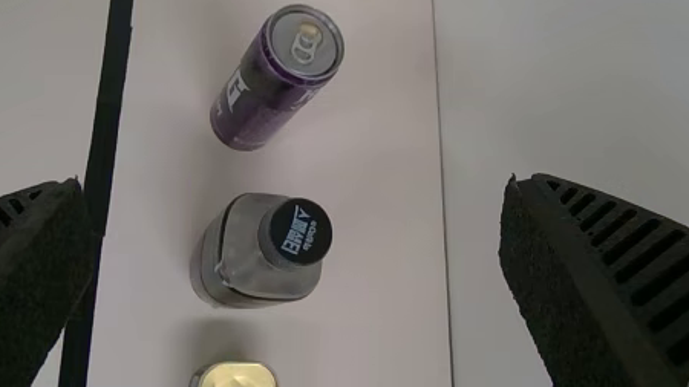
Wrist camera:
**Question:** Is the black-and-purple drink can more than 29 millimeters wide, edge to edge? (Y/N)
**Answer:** Y.

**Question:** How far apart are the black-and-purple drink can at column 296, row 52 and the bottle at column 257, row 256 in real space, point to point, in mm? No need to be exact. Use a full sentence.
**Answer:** From the black-and-purple drink can at column 296, row 52 to the bottle at column 257, row 256 it is 132 millimeters.

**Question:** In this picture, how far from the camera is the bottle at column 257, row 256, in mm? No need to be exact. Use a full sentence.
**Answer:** From the lens, the bottle at column 257, row 256 is about 350 millimeters away.

